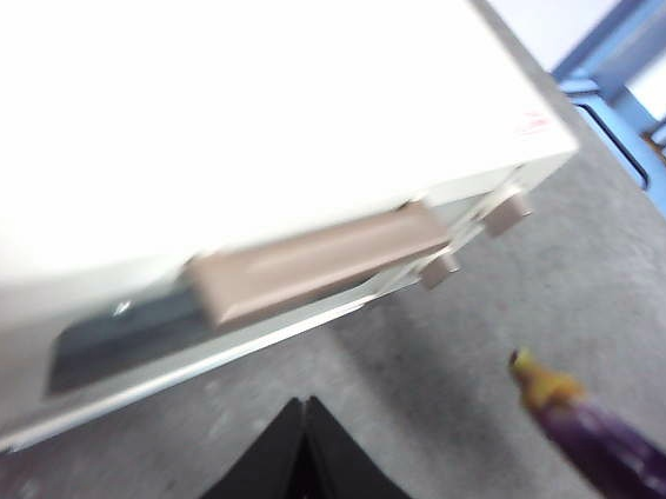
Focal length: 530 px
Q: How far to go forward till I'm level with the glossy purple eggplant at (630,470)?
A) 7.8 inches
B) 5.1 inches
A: B)
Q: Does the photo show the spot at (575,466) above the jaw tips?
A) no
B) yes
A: A)
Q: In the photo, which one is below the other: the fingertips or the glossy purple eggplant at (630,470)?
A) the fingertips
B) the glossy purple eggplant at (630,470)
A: B)
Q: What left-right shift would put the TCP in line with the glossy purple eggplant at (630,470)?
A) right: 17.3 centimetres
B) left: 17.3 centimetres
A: A)
